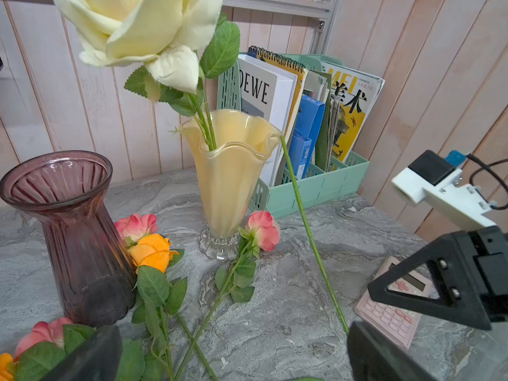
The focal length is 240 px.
Would a person facing the camera see the purple vase at (56, 187) to the left of the orange rose at (152, 253)?
(A) yes
(B) no
B
Cropping in from just one edge, from which edge, bottom or top, would the orange rose at (152, 253) survive longer than the cream rose at (142, 17)?
(A) top
(B) bottom
A
To make the centring error on the cream rose at (142, 17) worse, should the camera be rotated left or right?
(A) left
(B) right
B
Project the centers of the purple vase at (56, 187) and the orange rose at (152, 253) onto the image's horizontal axis. Which end of the resulting interval, left or right, comes from the orange rose at (152, 253)?
(A) left
(B) right
B
Would the yellow vase at (229, 167) need a longer hook than the cream rose at (142, 17) to pull it in to the camera?
(A) no
(B) yes
B
Suppose a calibration error shifted a marker from the yellow vase at (229, 167) to the cream rose at (142, 17). In which direction is the shift, right or left?
(A) right
(B) left
B
